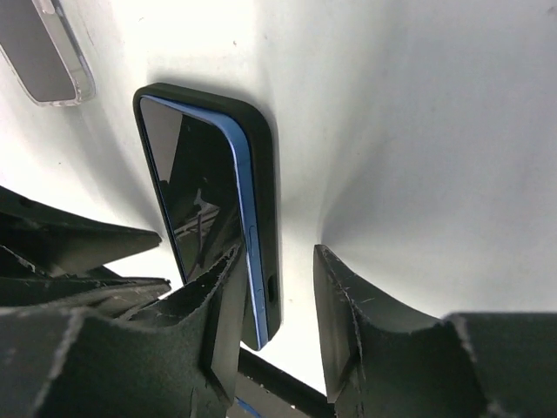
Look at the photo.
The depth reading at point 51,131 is 255 mm.
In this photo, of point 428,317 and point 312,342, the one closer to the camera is point 428,317.
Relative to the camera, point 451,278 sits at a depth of 121 mm.
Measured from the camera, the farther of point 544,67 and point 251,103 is point 251,103.
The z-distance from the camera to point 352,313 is 76 mm.
